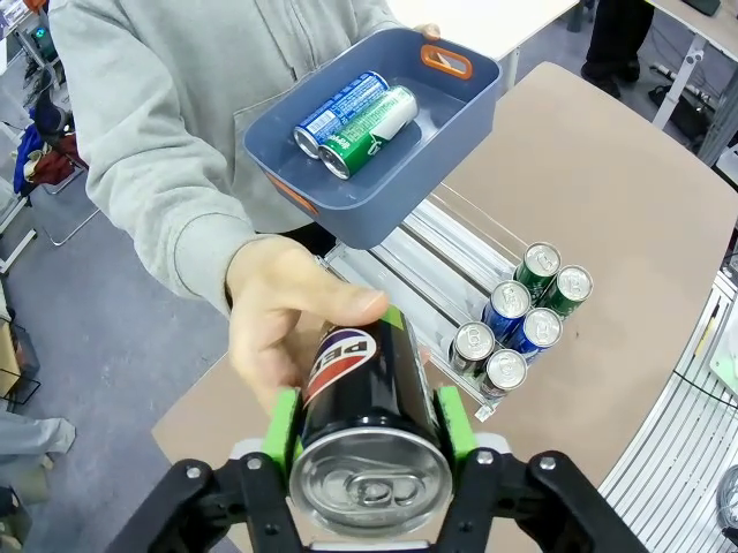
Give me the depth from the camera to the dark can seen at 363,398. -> 123 millimetres.
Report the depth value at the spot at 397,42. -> 507 millimetres.
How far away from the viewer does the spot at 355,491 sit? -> 115 millimetres.
